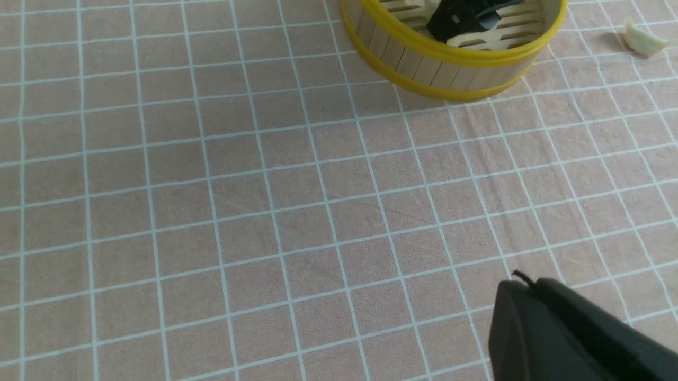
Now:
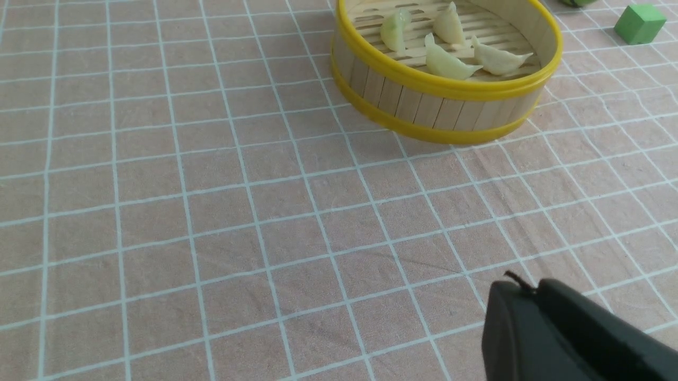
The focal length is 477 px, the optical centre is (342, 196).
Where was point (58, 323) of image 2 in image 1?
[101, 247]
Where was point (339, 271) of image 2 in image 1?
[332, 216]
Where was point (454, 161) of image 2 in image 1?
[446, 118]
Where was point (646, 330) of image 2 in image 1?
[581, 283]
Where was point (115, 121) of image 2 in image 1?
[139, 61]
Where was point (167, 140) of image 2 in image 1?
[185, 83]
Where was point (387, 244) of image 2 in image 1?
[375, 195]
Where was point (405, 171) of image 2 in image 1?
[399, 125]
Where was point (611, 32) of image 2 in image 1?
out of view
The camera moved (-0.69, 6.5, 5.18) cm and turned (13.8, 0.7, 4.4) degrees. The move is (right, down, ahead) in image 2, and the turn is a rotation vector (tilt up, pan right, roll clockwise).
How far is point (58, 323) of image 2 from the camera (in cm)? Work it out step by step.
Same point in image 1: (101, 247)
Lens distortion: small
With the camera's turn undone = (101, 247) rotated by (-13.8, -0.7, -4.4) degrees = (88, 390)
Disparity in y = 390 - 323 = 67 px
Pixels from centre = 390 - 196 = 194 px
Depth = (focal length × move down - pixels from centre × move ahead) / disparity = (477 × 6.5 - 194 × 5.18) / 67 = (3100.5 - 1004.92) / 67 = 2095.58 / 67 = 31.3 cm
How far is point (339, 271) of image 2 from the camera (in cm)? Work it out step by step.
Same point in image 1: (332, 216)
Lens distortion: small
With the camera's turn undone = (332, 216) rotated by (-13.8, -0.7, -4.4) degrees = (332, 335)
Disparity in y = 335 - 271 = 64 px
Pixels from centre = 335 - 196 = 139 px
Depth = (focal length × move down - pixels from centre × move ahead) / disparity = (477 × 6.5 - 139 × 5.18) / 64 = (3100.5 - 720.02) / 64 = 2380.48 / 64 = 37.2 cm
